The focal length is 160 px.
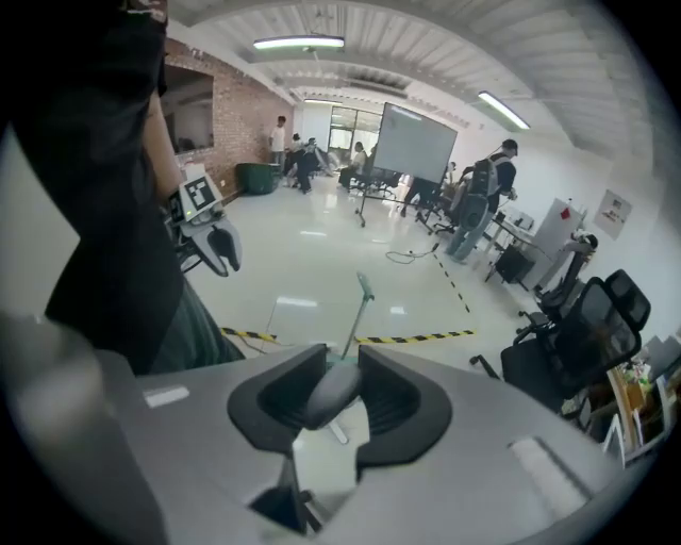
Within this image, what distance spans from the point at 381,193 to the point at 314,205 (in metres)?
2.241

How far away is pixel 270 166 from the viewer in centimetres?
268.3

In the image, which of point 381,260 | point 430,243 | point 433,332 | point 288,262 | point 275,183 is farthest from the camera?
point 275,183

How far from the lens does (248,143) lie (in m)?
2.534

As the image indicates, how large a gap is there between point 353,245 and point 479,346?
1650 mm

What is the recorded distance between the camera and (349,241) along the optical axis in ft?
6.452

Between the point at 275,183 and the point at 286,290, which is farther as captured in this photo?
the point at 275,183

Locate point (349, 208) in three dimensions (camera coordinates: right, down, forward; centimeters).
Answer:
(11.0, -113.1, 286.1)

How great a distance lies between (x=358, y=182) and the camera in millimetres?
3835

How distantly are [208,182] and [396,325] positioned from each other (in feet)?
4.199

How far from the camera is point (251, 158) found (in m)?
2.837

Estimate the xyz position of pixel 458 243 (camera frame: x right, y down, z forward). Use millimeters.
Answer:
(1603, -363, 1958)

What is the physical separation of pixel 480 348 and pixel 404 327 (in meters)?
0.740

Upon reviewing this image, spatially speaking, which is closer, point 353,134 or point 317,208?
point 317,208

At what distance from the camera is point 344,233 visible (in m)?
2.089

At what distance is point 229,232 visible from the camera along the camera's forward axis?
0.298 meters

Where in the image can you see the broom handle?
(331, 390)

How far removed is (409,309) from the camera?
1287 mm
